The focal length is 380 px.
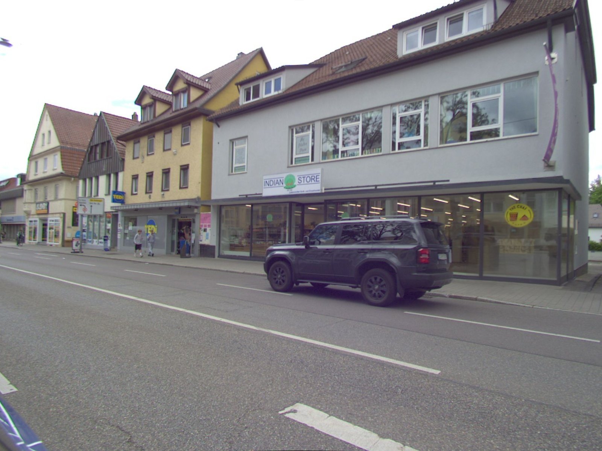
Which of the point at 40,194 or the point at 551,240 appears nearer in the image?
the point at 551,240

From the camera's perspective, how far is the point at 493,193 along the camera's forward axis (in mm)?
12461

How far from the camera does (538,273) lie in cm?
1157

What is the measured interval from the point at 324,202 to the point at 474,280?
11144 mm

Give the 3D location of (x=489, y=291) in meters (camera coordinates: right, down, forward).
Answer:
(3.40, 1.16, 6.78)

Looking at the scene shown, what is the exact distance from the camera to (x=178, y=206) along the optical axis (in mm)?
22805

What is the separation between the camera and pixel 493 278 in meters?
7.17

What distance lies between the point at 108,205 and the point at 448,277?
30290 mm

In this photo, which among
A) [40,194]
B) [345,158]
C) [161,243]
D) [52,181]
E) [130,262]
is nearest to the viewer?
[345,158]

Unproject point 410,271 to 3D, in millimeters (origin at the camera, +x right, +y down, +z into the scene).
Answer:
(2184, 892, 7497)

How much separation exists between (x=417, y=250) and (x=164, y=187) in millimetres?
22049

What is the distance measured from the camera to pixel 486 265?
271 inches

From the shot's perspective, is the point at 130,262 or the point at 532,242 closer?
the point at 532,242

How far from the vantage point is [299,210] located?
2132 centimetres

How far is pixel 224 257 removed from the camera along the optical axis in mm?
21247

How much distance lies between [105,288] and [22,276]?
497 cm

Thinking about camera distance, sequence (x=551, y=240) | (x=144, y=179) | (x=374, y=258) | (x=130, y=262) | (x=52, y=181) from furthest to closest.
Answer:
(x=52, y=181) → (x=144, y=179) → (x=130, y=262) → (x=551, y=240) → (x=374, y=258)

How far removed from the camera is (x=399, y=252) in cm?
770

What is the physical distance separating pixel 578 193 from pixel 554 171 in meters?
2.17

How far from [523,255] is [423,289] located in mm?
6239

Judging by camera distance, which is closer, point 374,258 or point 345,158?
point 374,258

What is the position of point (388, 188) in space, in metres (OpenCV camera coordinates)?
(3.41, -1.40, 14.69)

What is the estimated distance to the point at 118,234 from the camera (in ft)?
97.2
